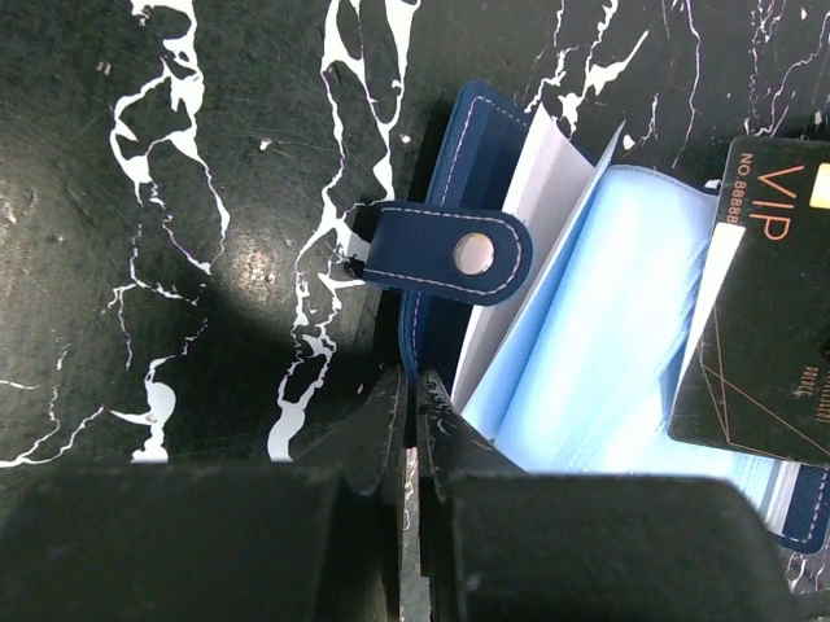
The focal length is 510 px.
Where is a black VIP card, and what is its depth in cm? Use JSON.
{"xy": [765, 324], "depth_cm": 13.4}
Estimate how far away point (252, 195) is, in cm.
12.5
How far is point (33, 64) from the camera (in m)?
0.100
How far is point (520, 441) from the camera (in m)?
0.150
